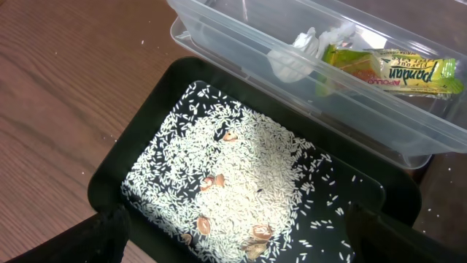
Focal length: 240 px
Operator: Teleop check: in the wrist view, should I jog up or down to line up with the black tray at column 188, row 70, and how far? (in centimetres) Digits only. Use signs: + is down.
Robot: -1.6
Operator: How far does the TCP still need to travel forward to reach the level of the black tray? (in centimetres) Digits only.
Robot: 20.5
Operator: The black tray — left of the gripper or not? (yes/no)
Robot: Yes.
